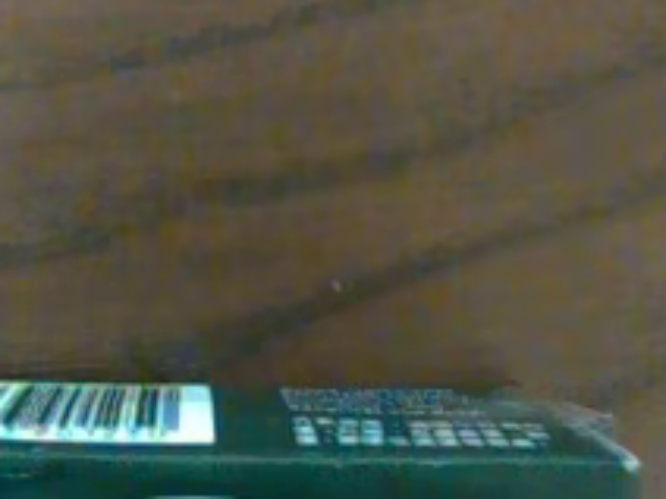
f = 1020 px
camera range to the point at <397, 365> (mm)	100
range to the point at <274, 70> (mm)	97
lens-to-point at <567, 174> distance (mm)	100
straight-line distance the point at <369, 236> to the point at <472, 202> (mm)	10
